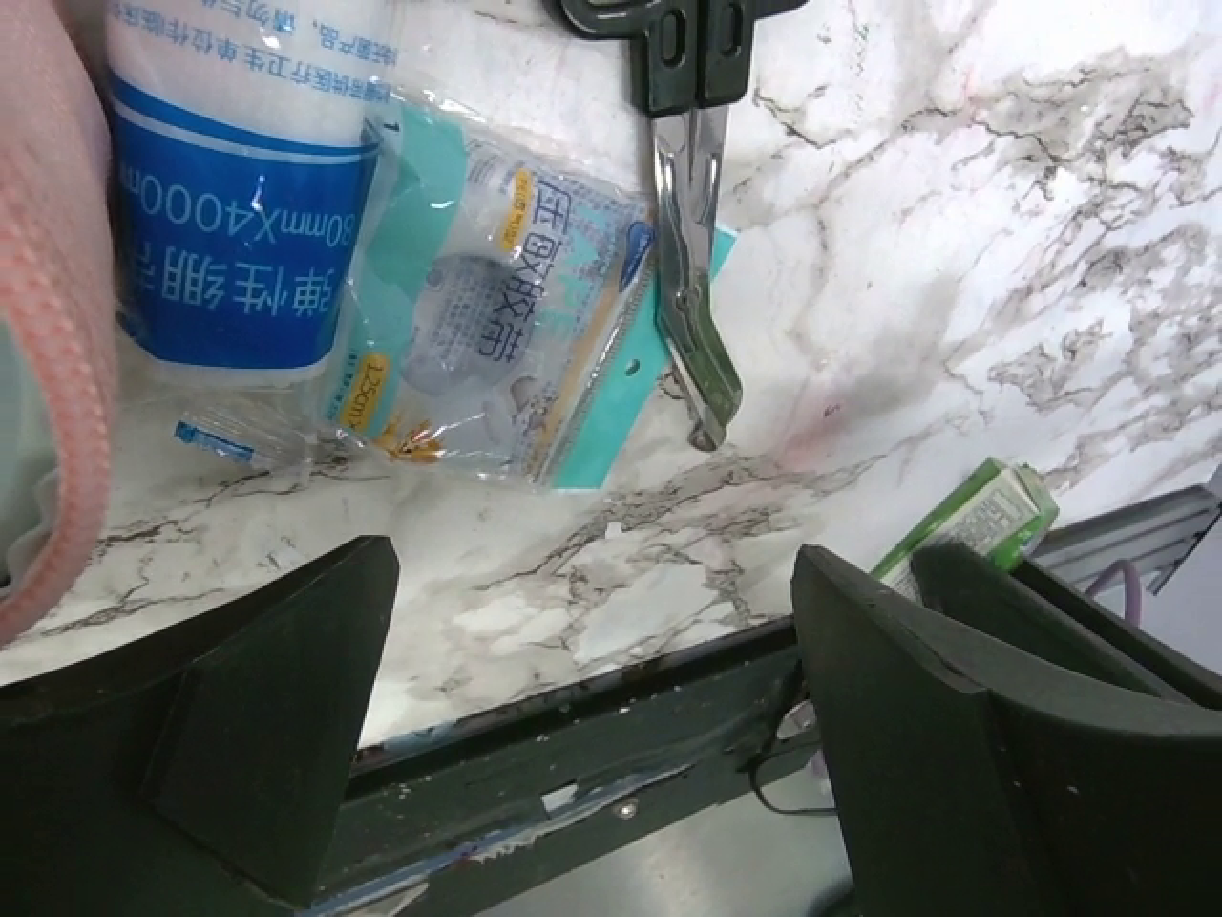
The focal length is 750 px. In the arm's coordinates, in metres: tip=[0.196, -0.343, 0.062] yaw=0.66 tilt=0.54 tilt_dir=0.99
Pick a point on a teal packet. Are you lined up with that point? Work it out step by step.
Teal packet: pixel (503, 348)
Where the gripper would land: (511, 459)
Offset right in the picture ~ 0.001 m
Offset up in the picture ~ 0.029 m
Picture right, in the arm's axes = (cos(yaw), sin(yaw)) = (cos(0.66), sin(0.66)) = (0.790, 0.613)
Picture up, in the arm's axes = (-sin(yaw), cos(yaw)) = (-0.613, 0.790)
Move = offset right * picture right + offset up * picture up = 0.001 * (0.790, 0.613) + 0.029 * (-0.613, 0.790) = (-0.017, 0.024) m
New position = tip + move = (0.196, -0.343) + (-0.017, 0.024) = (0.179, -0.319) m
Length of the move = sqrt((-0.017)**2 + 0.024**2) = 0.029 m
Lined up (within 0.02 m)? 0.029 >= 0.02, so no
